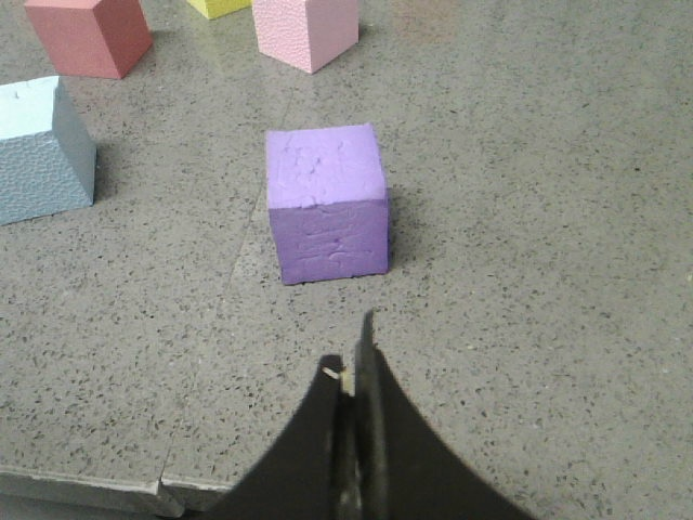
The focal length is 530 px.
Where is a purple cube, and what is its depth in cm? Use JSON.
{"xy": [326, 176], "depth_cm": 26.3}
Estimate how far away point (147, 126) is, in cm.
39.9
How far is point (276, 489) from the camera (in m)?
0.07
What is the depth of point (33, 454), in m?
0.24
